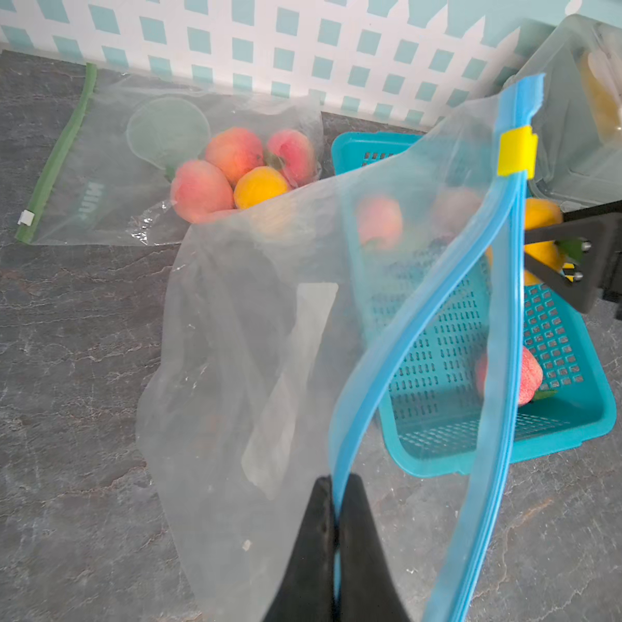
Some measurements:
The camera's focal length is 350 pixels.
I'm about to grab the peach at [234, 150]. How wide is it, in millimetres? 61
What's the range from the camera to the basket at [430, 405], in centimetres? 42.5
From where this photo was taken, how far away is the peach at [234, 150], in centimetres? 41.9
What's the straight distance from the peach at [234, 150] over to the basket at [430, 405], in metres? 0.374
